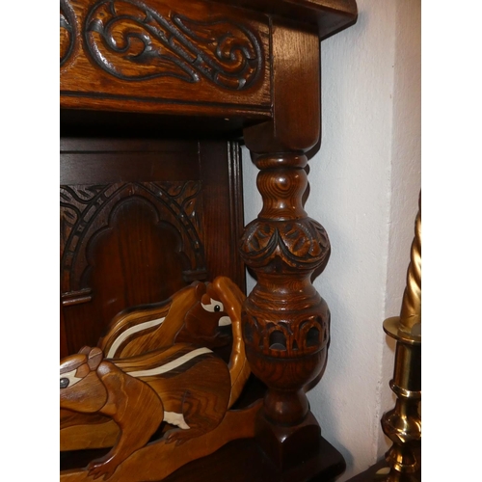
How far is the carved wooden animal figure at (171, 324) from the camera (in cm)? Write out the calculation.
Endpoints: (107, 330), (227, 317)
Actual size ≈ 21.8 cm
Apparent size = sqrt((227 - 107)^2 + (330 - 317)^2) = 121 px
Focal length ≈ 370 px
Depth = focal length * actual size / apparent size = 370 * 21.8 / 121 = 66.7 cm
